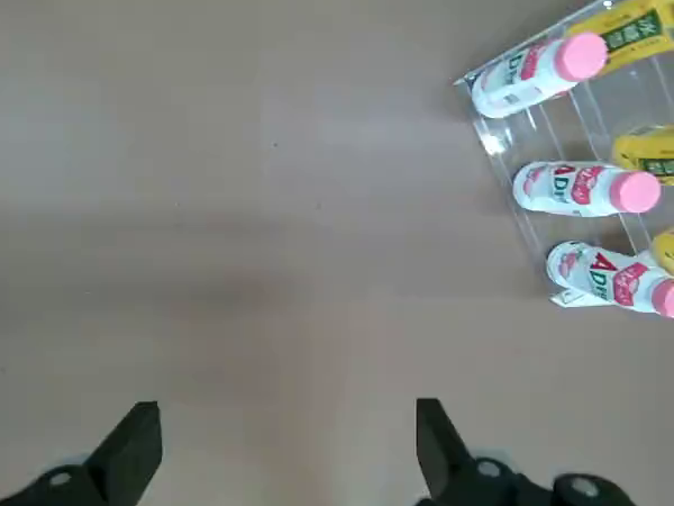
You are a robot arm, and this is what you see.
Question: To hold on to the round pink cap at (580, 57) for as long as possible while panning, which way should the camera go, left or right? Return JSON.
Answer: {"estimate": "right"}

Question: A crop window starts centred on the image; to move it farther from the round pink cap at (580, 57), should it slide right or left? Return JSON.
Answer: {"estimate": "left"}

